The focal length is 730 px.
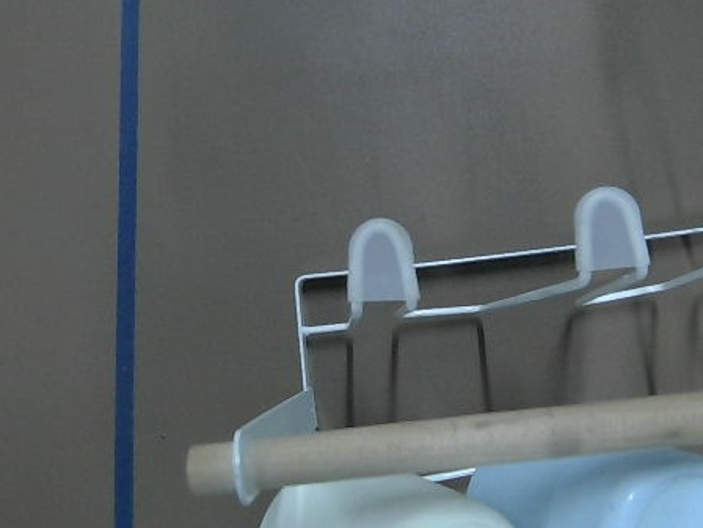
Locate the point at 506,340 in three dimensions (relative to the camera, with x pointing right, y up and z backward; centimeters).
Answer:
(7.7, -3.8, -36.2)

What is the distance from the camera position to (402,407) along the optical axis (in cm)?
36.2

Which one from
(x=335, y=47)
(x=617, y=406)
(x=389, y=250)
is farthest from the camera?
(x=335, y=47)

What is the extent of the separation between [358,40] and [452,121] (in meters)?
0.067

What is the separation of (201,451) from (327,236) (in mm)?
192

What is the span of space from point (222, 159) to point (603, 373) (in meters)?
0.223

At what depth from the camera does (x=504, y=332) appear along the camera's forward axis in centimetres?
36.3

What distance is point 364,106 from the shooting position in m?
0.380

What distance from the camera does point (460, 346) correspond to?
363mm

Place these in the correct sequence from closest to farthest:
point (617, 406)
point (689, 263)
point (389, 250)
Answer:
point (617, 406) < point (389, 250) < point (689, 263)

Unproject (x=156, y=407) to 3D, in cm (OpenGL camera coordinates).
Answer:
(-10.0, -7.4, -37.4)

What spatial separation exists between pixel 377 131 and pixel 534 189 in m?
0.086

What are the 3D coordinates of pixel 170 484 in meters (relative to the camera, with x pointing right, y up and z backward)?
(-0.092, -0.112, -0.371)

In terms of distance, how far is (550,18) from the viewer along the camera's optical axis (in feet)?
1.236

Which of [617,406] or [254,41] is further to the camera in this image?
[254,41]

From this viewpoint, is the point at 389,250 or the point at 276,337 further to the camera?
the point at 276,337

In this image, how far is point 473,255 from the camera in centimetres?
36.8

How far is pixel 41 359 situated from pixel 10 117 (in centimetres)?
13.2

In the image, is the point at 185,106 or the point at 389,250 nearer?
the point at 389,250

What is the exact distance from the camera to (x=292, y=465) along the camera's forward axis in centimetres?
19.4

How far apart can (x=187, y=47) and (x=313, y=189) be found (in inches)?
4.08

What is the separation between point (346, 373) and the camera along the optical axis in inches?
14.42

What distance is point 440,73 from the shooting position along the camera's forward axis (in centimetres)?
37.9
